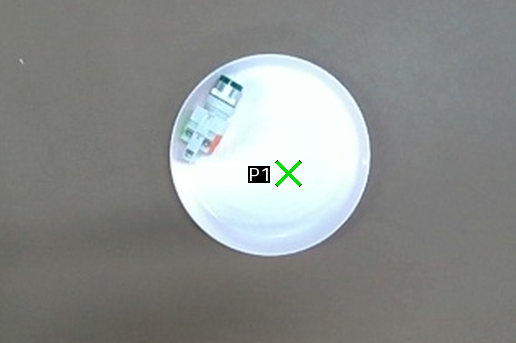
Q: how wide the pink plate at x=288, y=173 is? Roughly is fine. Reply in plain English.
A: My estimate is 19 cm.
